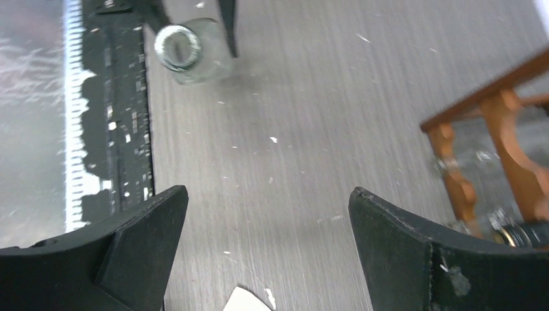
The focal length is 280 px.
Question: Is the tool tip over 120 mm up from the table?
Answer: yes

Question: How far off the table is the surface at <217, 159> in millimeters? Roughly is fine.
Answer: 0

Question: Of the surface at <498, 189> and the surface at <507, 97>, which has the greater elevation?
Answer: surface at <507, 97>

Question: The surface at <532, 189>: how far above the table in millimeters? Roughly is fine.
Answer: 143

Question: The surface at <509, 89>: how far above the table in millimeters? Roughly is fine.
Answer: 159

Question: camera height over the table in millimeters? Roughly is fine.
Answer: 429

